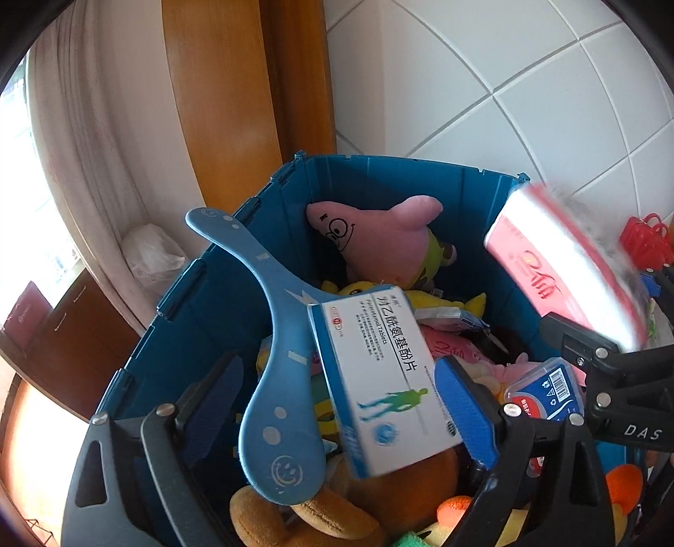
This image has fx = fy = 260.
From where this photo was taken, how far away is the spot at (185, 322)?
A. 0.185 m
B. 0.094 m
A
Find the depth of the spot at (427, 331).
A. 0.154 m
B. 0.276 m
B
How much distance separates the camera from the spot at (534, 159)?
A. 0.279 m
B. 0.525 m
B
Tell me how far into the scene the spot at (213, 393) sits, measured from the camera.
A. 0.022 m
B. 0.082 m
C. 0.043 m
B
